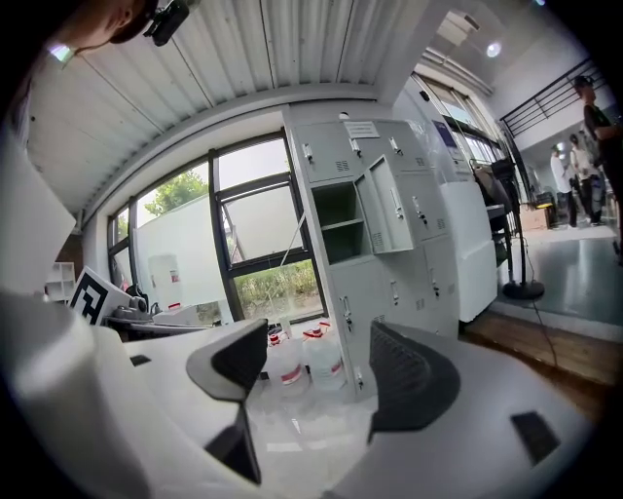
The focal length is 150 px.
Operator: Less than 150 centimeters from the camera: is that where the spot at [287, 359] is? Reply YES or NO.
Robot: YES
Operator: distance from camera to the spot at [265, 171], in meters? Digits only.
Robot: 1.503
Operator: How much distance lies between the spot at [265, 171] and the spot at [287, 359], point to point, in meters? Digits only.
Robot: 1.814
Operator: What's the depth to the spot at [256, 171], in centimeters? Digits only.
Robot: 150.1
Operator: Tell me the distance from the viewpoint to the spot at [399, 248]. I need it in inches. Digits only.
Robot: 23.0
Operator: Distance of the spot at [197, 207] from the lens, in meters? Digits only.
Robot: 1.418
